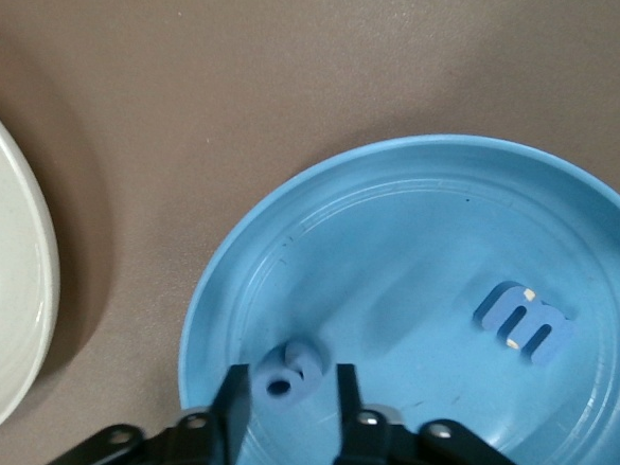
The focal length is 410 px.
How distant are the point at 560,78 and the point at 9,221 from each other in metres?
0.232

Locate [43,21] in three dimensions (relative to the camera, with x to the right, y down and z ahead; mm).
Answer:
(-106, -84, 165)

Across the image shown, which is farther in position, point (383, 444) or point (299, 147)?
point (299, 147)

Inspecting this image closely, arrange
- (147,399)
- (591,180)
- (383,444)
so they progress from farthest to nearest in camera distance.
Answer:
1. (147,399)
2. (591,180)
3. (383,444)

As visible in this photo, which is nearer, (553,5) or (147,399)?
(553,5)

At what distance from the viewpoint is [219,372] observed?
0.178 m

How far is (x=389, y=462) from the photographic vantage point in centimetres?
9.9

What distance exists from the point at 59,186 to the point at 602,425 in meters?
0.257

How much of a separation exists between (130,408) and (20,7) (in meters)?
0.181

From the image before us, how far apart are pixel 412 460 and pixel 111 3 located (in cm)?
19.1

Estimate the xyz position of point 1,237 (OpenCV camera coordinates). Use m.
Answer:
(-0.134, 0.002, 0.179)

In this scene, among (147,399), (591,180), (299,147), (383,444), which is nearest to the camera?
(383,444)

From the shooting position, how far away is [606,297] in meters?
0.162

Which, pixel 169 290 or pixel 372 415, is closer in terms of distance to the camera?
pixel 372 415

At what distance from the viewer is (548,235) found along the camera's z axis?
0.161 m

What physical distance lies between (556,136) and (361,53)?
8.4cm

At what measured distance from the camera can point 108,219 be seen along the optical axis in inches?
7.14

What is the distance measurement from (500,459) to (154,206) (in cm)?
15.5

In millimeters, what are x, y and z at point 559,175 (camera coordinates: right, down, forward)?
(87, -20, 141)

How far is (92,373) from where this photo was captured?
198mm

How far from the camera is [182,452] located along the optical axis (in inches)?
3.90

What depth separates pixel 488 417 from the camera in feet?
0.598

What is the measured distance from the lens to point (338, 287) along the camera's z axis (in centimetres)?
17.5
